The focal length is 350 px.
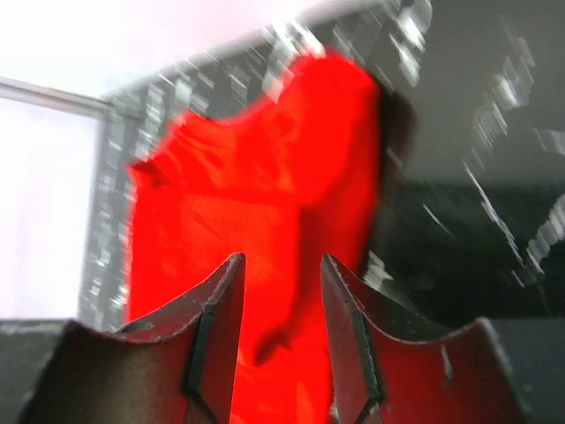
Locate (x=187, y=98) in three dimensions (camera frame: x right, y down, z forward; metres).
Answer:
(-0.093, -0.111, 0.326)

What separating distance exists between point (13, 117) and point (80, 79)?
176mm

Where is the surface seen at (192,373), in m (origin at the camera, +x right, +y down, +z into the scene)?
(-0.018, 0.031, 0.067)

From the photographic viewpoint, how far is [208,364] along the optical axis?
0.080m

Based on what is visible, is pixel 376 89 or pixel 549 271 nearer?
pixel 549 271

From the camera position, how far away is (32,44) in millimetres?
352

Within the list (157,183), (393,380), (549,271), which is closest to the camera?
(393,380)

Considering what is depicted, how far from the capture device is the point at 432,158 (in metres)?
0.139

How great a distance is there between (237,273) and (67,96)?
620 millimetres

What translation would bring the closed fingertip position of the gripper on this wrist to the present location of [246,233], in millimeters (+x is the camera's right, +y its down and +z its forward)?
(-20, -10, 41)

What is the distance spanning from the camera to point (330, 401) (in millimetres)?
167

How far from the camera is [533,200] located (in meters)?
0.112

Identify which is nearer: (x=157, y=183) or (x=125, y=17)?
(x=125, y=17)

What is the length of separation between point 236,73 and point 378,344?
245 millimetres

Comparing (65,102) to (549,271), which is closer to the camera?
(549,271)

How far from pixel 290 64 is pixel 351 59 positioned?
2.02 inches

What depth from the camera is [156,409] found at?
5.7 centimetres

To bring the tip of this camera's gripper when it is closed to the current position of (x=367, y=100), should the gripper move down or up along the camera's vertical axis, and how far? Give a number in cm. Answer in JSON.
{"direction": "up", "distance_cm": 7.0}

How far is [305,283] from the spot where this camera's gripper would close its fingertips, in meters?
0.018

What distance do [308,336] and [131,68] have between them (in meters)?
0.364

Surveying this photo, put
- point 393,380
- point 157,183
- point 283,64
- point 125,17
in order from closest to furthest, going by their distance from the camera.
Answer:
point 393,380
point 283,64
point 125,17
point 157,183

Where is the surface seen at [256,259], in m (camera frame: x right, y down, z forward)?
(-0.015, 0.023, 0.180)

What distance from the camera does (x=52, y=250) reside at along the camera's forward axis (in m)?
0.620

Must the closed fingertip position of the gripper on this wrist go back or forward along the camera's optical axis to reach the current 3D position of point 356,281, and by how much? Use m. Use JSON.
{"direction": "back", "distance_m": 0.039}

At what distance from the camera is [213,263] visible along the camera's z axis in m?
0.227

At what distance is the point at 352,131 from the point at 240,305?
3.41 inches

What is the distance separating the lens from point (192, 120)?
0.283 metres
